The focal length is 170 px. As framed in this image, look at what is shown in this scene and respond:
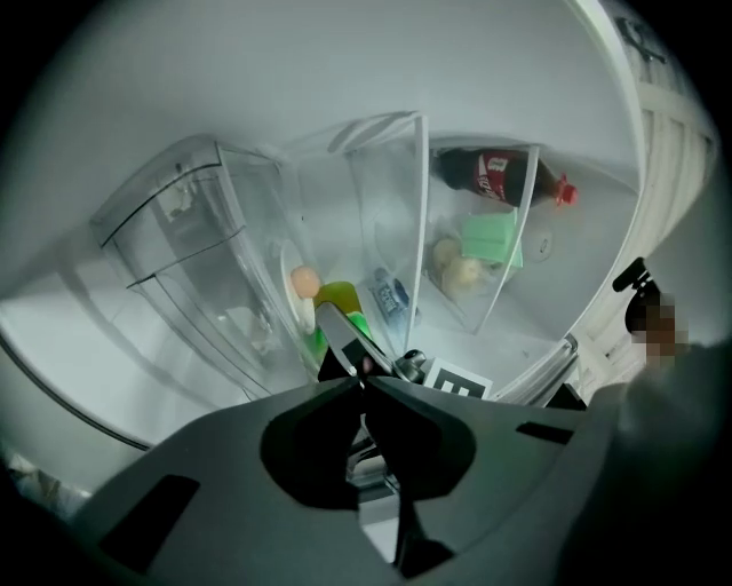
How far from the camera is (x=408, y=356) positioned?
0.640ft

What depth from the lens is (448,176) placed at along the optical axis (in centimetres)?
34.8

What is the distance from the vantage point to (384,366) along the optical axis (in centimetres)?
14.4

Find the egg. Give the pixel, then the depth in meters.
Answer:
(303, 282), 0.243 meters

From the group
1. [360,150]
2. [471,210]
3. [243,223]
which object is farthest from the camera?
[471,210]

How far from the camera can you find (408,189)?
1.321 feet

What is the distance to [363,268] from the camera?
1.702ft

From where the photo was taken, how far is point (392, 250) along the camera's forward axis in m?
0.505

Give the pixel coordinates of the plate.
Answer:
(291, 301)

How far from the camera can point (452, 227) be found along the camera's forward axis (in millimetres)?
475

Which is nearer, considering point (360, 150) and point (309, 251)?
point (360, 150)

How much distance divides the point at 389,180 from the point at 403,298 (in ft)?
0.958

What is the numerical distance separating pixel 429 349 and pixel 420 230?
296mm

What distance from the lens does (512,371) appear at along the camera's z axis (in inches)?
11.43

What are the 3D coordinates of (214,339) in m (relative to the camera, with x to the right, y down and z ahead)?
(-0.164, 0.051, 0.151)

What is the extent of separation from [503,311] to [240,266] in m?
0.578

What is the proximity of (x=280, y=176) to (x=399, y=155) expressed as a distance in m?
0.277

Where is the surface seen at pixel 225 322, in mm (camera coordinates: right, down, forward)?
(-141, 30, 148)

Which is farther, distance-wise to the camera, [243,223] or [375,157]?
[375,157]
